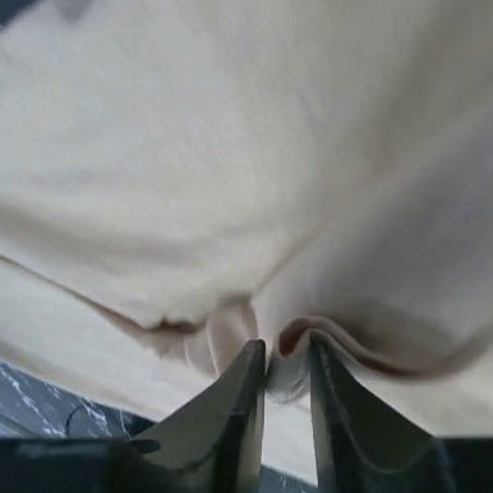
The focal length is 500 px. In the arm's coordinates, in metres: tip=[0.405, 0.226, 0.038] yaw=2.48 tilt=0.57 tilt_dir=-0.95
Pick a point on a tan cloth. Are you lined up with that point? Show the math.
Tan cloth: at (180, 167)
Going straight down, the gripper lands at: (295, 339)
Gap right in the picture ≈ -0.046 m
Gap up in the picture ≈ 0.041 m
Picture right, in the arm's axes = (cos(yaw), sin(yaw)) = (cos(2.48), sin(2.48)) = (-0.789, 0.614)
Picture up, in the arm's axes = (-sin(yaw), cos(yaw)) = (-0.614, -0.789)
Move = gap right × picture right + gap up × picture up = -0.046 × (-0.789, 0.614) + 0.041 × (-0.614, -0.789) = (0.011, -0.061) m
Target = tip + move = (0.405, 0.226) + (0.011, -0.061) = (0.416, 0.165) m
Length of the move = √(0.011² + (-0.061)²) = 0.062 m
Lined up (within 0.02 m)? 0.062 ≥ 0.02, so no
